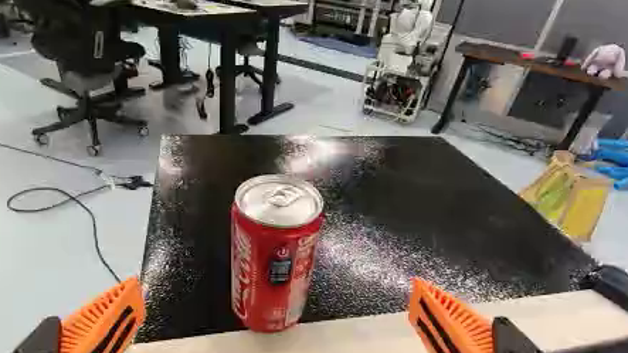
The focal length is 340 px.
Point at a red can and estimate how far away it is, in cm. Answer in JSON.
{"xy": [277, 209], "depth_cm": 20.4}
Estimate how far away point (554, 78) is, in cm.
266.3
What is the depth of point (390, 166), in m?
0.49
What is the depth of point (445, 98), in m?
3.17
